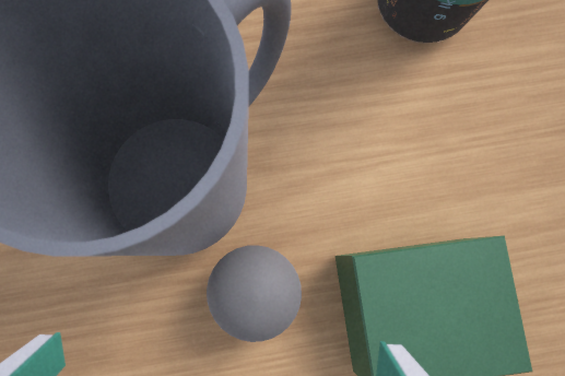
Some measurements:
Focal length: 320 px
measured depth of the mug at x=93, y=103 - 13.2 cm.
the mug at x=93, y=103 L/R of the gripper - Left.
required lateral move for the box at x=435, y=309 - Right.
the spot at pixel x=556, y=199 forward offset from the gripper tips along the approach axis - 11.2 cm.
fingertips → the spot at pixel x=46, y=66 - 10.3 cm.
